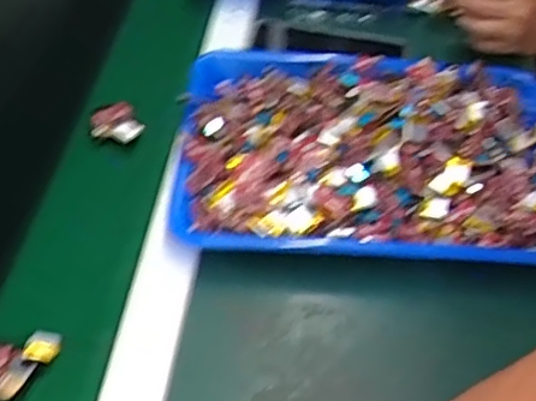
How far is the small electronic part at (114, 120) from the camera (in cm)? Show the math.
Edges: (89, 125), (145, 125)
Actual size ≈ 5.0 cm
Apparent size = 145 - 89 = 56 px
Focal length ≈ 740 px
Depth = focal length · actual size / apparent size = 740 · 5.0 / 56 = 66.1 cm
